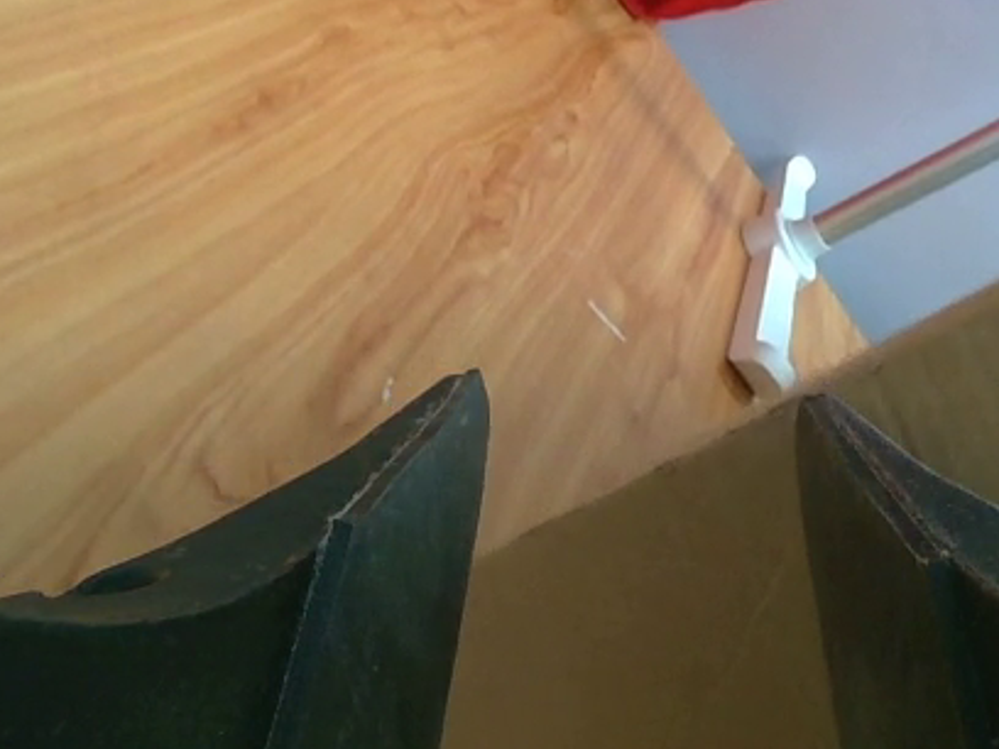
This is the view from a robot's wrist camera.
fingertip distance (the tan box at 640,708)	51 millimeters.
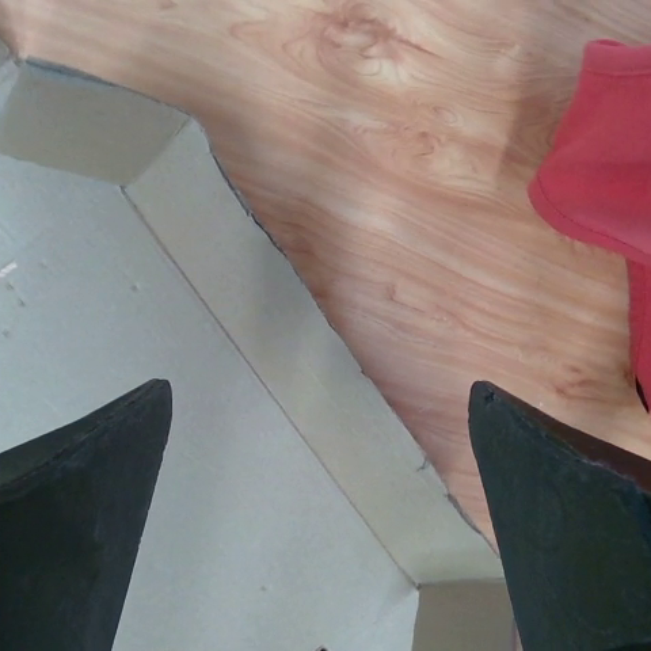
fingertip distance (the red cloth at 650,175)	151 millimeters.
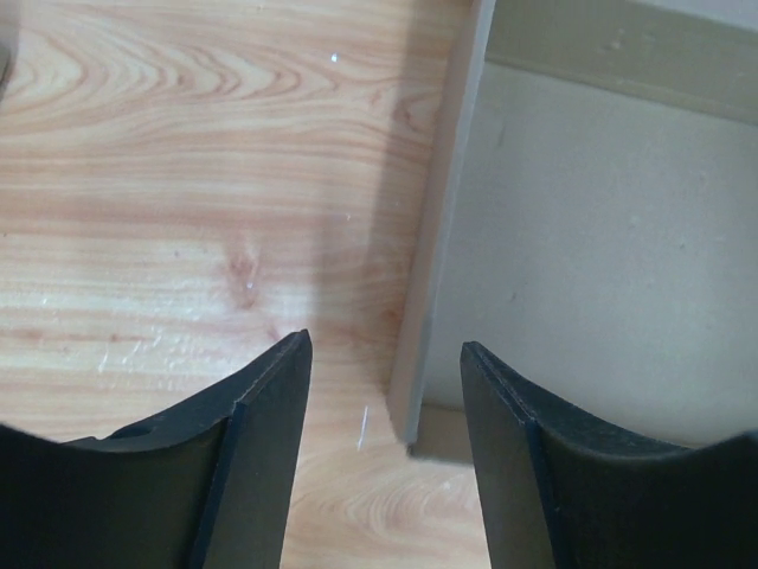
fingertip distance (the tan box at 588,240)	148 millimeters.
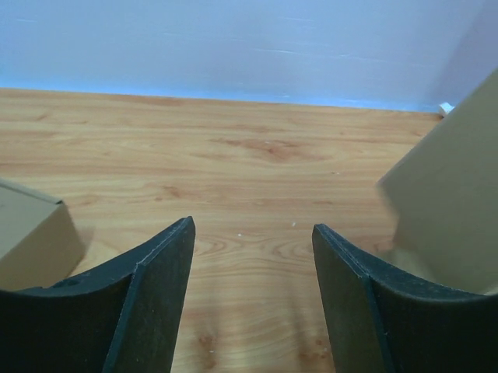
fingertip distance (the tan box at 42,249)	182 millimeters.
